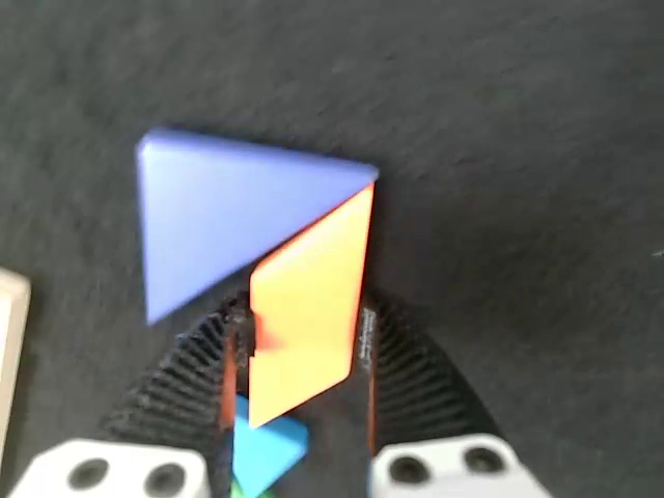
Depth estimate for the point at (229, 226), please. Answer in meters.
0.103 m
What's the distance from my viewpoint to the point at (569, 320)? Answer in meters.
0.126 m
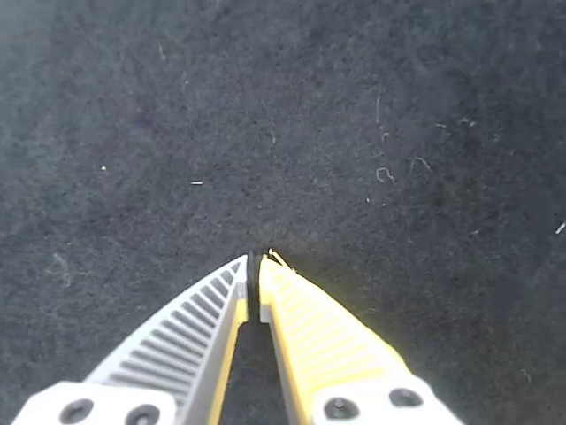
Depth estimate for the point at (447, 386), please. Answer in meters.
0.141 m
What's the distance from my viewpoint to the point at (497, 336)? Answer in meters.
0.137 m
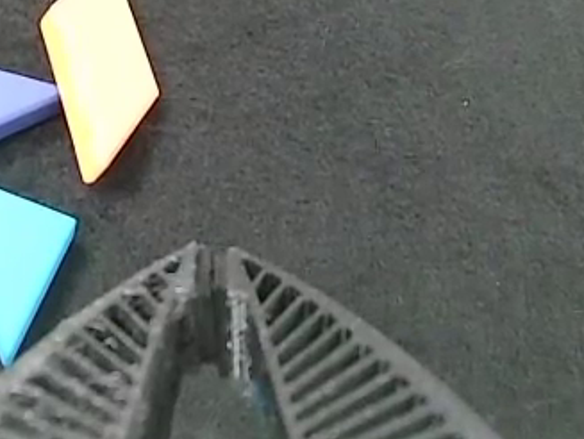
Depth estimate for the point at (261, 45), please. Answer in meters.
0.227 m
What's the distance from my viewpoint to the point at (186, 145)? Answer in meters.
0.207 m
